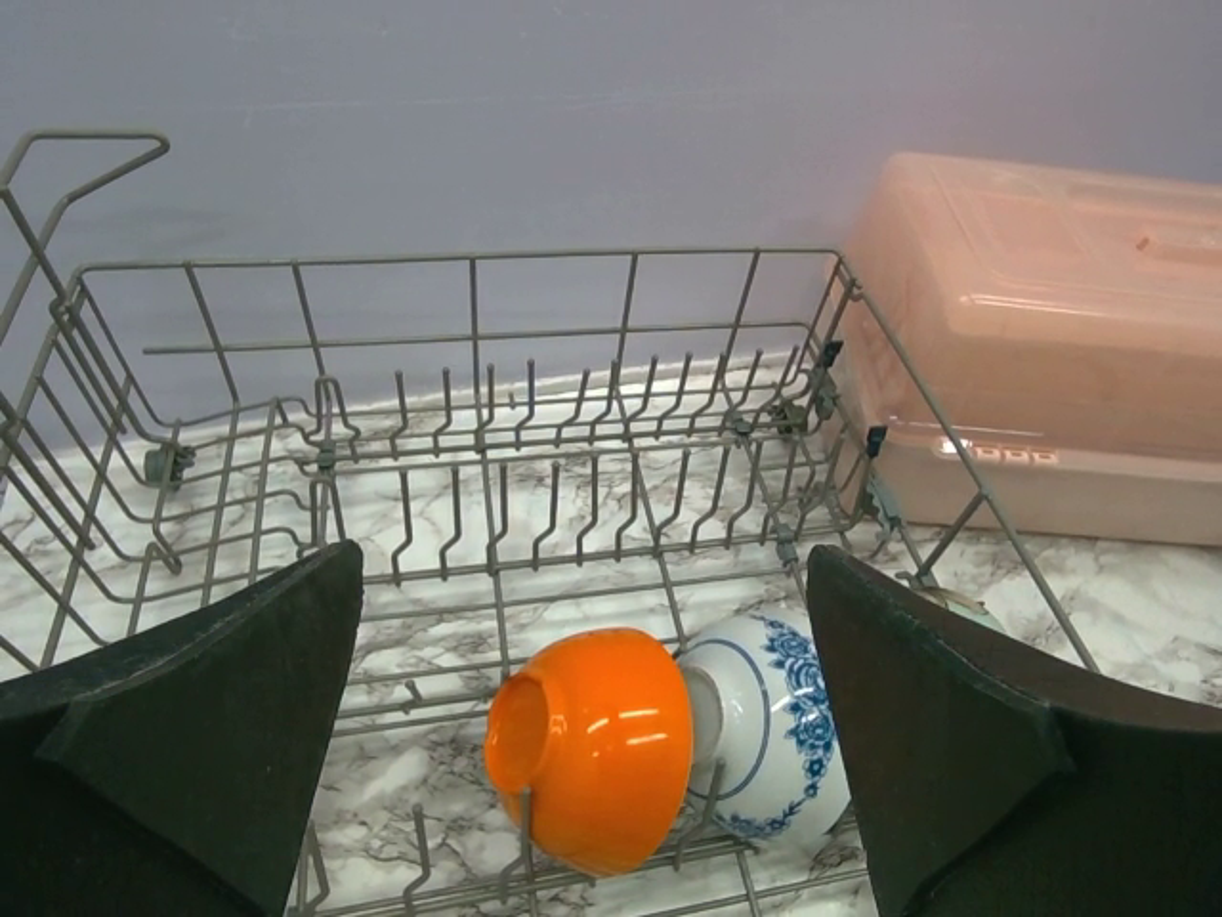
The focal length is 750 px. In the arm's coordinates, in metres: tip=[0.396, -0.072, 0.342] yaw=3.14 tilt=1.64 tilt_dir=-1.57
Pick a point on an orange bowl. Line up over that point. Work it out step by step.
Orange bowl: pixel (592, 725)
Spot straight below the gripper: below the picture
Gap right in the picture ≈ 0.015 m
Gap up in the picture ≈ 0.054 m
Picture right, in the arm's axes = (cos(yaw), sin(yaw)) = (cos(3.14), sin(3.14)) = (-1.000, 0.002)
Picture up, in the arm's axes = (-sin(yaw), cos(yaw)) = (-0.002, -1.000)
Move = gap right · picture right + gap up · picture up = 0.015 · (-1.000, 0.002) + 0.054 · (-0.002, -1.000) = (-0.015, -0.054) m
Target = tip + move = (0.396, -0.072) + (-0.015, -0.054) = (0.381, -0.126) m
Length of the move = √((-0.015)² + (-0.054)²) = 0.056 m
Already lined up (within 0.02 m)? 0.056 ≥ 0.02, so no
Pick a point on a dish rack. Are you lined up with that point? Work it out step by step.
Dish rack: pixel (527, 476)
Spot straight below the gripper: below the picture
Gap right in the picture ≈ -0.032 m
Gap up in the picture ≈ 0.309 m
Picture right, in the arm's axes = (cos(yaw), sin(yaw)) = (cos(3.14), sin(3.14)) = (-1.000, 0.002)
Picture up, in the arm's axes = (-sin(yaw), cos(yaw)) = (-0.002, -1.000)
Move = gap right · picture right + gap up · picture up = -0.032 · (-1.000, 0.002) + 0.309 · (-0.002, -1.000) = (0.031, -0.309) m
Target = tip + move = (0.396, -0.072) + (0.031, -0.309) = (0.427, -0.381) m
Length of the move = √(0.031² + (-0.309)²) = 0.311 m
Lined up (within 0.02 m)? 0.311 ≥ 0.02, so no
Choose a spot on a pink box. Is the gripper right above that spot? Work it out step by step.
Pink box: pixel (1051, 297)
Spot straight below the gripper: below the picture
Gap right in the picture ≈ 0.275 m
Gap up in the picture ≈ 0.284 m
Picture right, in the arm's axes = (cos(yaw), sin(yaw)) = (cos(3.14), sin(3.14)) = (-1.000, 0.002)
Picture up, in the arm's axes = (-sin(yaw), cos(yaw)) = (-0.002, -1.000)
Move = gap right · picture right + gap up · picture up = 0.275 · (-1.000, 0.002) + 0.284 · (-0.002, -1.000) = (-0.276, -0.283) m
Target = tip + move = (0.396, -0.072) + (-0.276, -0.283) = (0.120, -0.355) m
Length of the move = √((-0.276)² + (-0.283)²) = 0.395 m
Lined up (within 0.02 m)? 0.395 ≥ 0.02, so no
